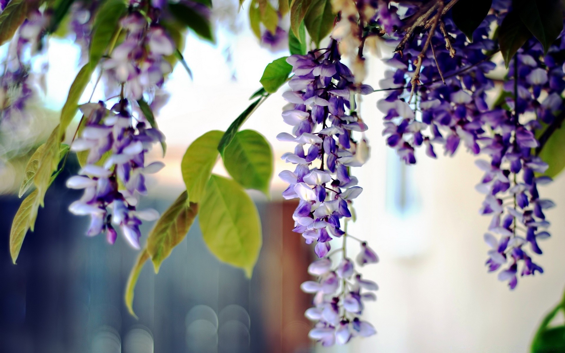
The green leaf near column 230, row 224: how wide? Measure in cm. 4.1
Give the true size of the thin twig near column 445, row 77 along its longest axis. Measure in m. 0.091
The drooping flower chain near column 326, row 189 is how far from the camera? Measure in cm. 32.3
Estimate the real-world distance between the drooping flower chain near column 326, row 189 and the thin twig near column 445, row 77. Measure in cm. 13.2
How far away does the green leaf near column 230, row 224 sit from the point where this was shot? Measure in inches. 14.9
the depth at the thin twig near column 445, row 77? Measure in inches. 15.0
